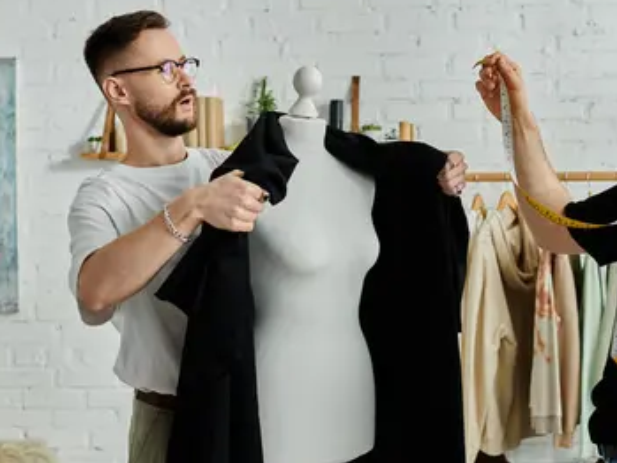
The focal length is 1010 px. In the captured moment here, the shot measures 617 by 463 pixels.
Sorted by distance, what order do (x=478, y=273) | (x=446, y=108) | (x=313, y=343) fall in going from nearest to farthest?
(x=313, y=343) → (x=478, y=273) → (x=446, y=108)

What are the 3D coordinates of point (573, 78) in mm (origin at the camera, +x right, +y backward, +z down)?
(1062, -3971, -614)

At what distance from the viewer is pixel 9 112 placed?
435cm

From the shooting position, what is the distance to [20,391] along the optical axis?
4406mm

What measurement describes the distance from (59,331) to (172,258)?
8.16 ft

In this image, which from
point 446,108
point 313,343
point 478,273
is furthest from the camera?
point 446,108

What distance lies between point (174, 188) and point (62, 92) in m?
2.33

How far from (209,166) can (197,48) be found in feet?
6.83

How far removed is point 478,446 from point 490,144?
1271mm

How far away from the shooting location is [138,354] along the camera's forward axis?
6.76 feet

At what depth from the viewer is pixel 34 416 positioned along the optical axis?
14.4 feet

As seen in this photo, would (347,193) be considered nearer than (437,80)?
Yes

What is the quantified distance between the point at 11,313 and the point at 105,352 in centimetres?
44

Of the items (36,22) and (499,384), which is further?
(36,22)

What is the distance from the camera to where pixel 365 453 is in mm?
2112

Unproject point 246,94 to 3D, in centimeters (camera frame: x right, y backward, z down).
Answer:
(-25, -422, -57)

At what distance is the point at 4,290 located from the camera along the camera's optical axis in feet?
14.5

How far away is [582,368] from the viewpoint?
3.43 meters

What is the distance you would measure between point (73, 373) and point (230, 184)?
2.74m

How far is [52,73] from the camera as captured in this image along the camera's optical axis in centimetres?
433

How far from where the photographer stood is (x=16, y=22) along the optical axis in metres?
4.34

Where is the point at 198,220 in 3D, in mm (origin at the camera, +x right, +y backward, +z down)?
(-199, -1861, -21)

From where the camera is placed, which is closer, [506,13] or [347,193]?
[347,193]
